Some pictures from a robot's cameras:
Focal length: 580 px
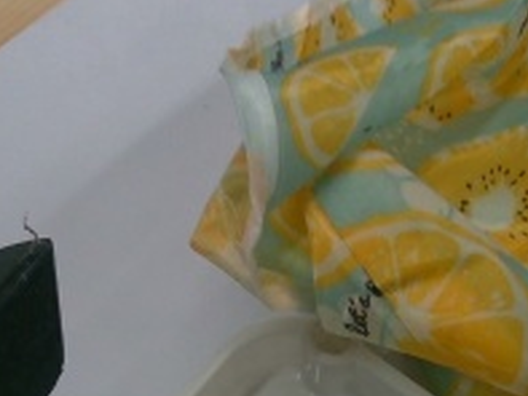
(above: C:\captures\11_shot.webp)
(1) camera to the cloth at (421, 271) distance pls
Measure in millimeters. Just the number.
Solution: 148
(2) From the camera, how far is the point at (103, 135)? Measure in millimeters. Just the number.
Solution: 313
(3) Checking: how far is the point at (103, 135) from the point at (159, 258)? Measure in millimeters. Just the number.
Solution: 87
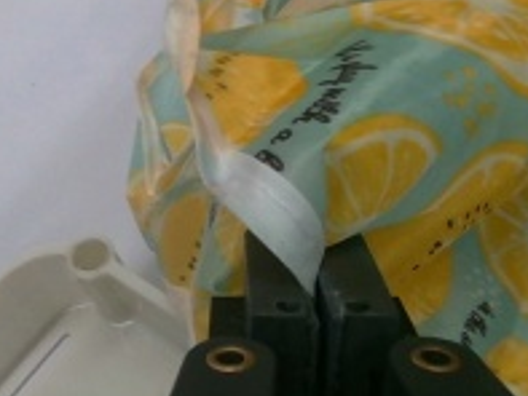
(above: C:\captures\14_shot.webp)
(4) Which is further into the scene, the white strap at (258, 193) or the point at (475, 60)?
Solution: point at (475, 60)
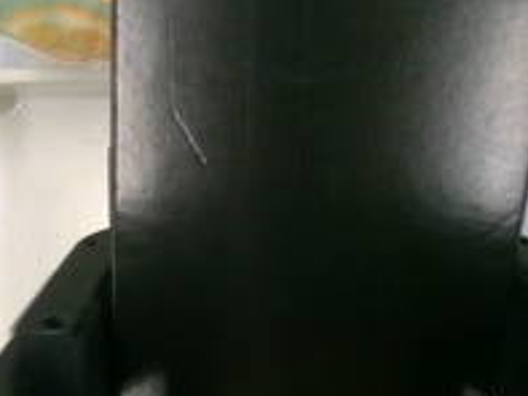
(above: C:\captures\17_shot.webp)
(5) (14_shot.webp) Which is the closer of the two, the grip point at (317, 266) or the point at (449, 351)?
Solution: point at (449, 351)
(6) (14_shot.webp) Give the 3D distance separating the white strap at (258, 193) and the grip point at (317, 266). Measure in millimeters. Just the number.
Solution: 15
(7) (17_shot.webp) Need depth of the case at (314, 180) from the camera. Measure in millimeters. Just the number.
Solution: 77
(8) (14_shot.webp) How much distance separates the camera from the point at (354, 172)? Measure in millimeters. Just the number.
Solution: 100
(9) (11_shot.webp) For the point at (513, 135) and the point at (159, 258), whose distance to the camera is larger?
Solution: point at (159, 258)
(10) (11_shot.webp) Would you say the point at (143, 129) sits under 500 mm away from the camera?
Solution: Yes
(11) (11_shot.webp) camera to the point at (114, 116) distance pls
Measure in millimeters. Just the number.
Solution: 317
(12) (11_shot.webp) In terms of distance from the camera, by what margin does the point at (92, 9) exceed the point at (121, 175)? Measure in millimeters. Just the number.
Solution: 68
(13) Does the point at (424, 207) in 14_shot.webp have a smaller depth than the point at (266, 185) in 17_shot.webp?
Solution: No
